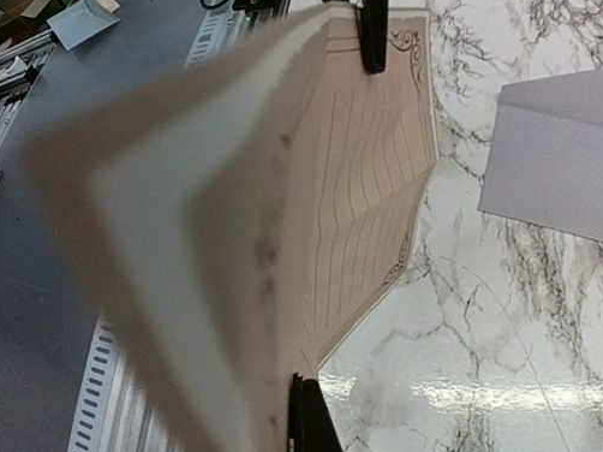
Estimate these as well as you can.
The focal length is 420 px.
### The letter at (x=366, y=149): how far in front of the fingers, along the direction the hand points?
Roughly 99 mm

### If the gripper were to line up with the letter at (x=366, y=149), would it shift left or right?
Right

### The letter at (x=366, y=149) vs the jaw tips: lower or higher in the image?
Higher

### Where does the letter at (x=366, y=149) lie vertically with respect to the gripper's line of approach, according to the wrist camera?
Up 31 mm

